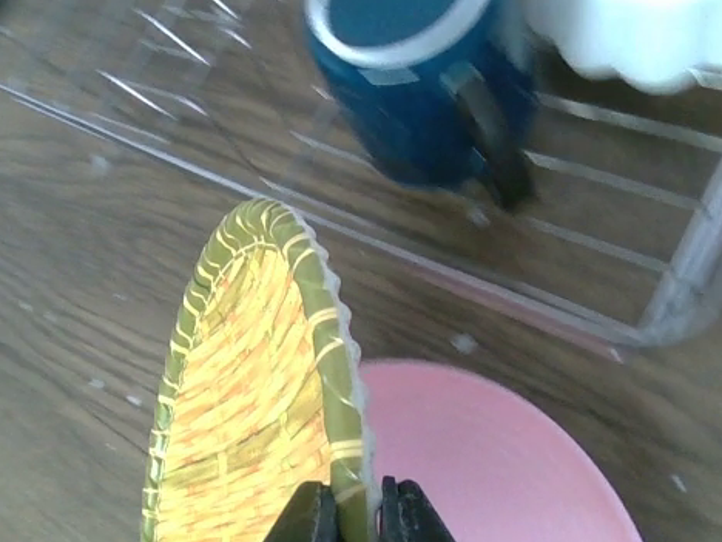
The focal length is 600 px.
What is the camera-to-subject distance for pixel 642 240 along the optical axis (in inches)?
11.00

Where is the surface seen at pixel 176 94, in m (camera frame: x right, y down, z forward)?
(-0.130, -0.124, 0.428)

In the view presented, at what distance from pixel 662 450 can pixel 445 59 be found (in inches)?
7.08

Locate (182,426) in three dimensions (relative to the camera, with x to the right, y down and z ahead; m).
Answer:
(-0.060, 0.052, 0.198)

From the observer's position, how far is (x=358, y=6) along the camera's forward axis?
23.6 centimetres

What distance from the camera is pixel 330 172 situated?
1.169ft

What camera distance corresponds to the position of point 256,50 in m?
0.413

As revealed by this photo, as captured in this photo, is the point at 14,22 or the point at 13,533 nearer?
the point at 13,533

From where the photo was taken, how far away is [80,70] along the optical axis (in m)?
0.480

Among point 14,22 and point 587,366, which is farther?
point 14,22

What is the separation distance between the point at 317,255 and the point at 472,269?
0.203 m

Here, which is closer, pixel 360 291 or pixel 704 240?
pixel 704 240

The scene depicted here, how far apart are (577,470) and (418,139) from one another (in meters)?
0.142

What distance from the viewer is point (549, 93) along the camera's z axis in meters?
0.322

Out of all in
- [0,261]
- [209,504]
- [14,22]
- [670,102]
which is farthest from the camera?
[14,22]

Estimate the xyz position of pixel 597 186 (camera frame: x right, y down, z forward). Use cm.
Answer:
(11.5, -4.1, 29.6)

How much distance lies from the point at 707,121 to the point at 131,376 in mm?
340

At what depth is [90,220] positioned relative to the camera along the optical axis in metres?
0.420

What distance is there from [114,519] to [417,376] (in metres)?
0.210

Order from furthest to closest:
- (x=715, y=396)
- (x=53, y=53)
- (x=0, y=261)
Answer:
(x=53, y=53), (x=0, y=261), (x=715, y=396)

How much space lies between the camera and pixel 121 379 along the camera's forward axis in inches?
14.35

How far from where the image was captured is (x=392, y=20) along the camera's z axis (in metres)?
0.228

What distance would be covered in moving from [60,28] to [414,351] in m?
0.427
